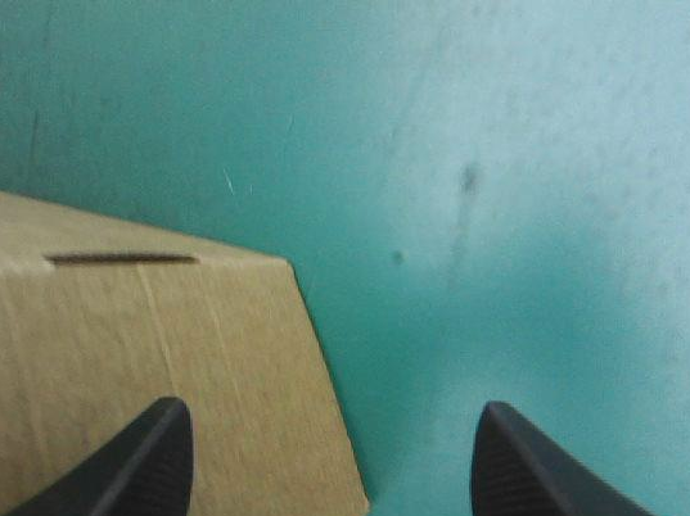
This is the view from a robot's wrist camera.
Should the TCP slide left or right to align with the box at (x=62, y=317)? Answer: Easy: left.
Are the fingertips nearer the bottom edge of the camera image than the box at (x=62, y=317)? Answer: Yes.
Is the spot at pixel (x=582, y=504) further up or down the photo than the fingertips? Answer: The spot at pixel (x=582, y=504) is further down in the photo.
